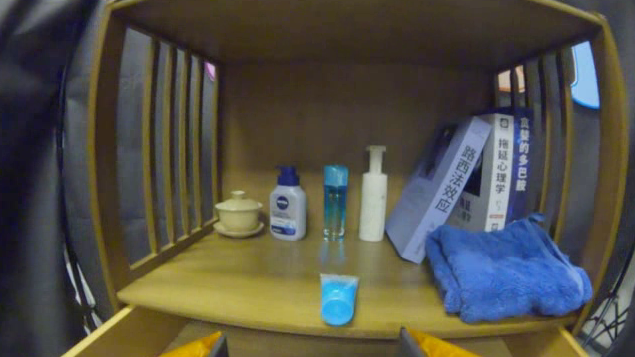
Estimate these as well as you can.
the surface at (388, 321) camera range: 0.29 m
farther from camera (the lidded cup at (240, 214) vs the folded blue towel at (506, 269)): the lidded cup
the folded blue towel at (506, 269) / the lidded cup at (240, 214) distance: 0.41 m
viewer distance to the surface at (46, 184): 0.54 m
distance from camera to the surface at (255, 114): 0.62 m
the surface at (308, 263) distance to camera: 0.45 m
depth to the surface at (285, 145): 0.62 m
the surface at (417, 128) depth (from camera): 0.59 m
